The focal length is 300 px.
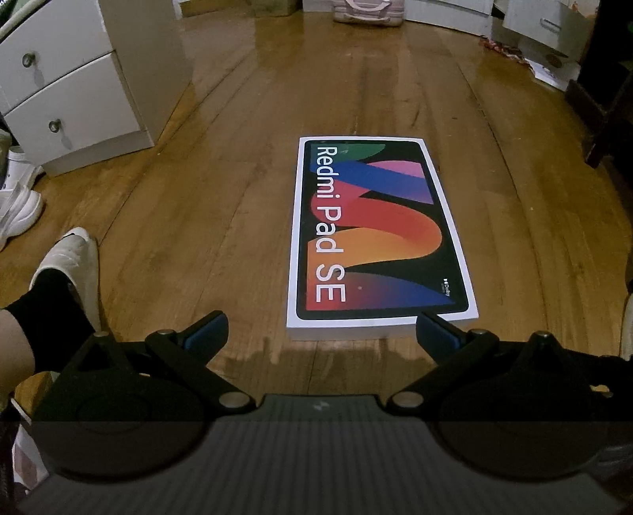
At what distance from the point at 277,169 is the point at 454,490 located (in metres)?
0.393

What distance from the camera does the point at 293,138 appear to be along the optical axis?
16.45 inches

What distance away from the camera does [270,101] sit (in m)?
0.489

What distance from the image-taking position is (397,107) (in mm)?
463

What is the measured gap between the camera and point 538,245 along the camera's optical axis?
1.002 feet

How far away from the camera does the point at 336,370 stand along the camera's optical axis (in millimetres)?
243

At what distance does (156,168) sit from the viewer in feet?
1.338

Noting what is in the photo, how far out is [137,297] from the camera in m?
0.284

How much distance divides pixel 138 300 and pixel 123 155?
0.327m

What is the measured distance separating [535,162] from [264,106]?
505 millimetres

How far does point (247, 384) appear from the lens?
0.236 meters

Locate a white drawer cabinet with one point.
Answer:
[75,79]

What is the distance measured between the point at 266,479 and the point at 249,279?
0.262 metres

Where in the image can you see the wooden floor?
(222, 221)

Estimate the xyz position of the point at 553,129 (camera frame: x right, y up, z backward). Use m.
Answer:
(0.535, 0.300, -0.465)

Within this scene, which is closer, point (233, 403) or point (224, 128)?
point (233, 403)

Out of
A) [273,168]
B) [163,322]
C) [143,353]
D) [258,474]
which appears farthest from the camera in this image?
[273,168]

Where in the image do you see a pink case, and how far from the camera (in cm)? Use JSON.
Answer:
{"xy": [367, 10], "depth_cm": 70.1}

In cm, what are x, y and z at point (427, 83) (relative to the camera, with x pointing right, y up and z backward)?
(23.2, 38.2, -52.5)

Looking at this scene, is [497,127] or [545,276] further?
[497,127]
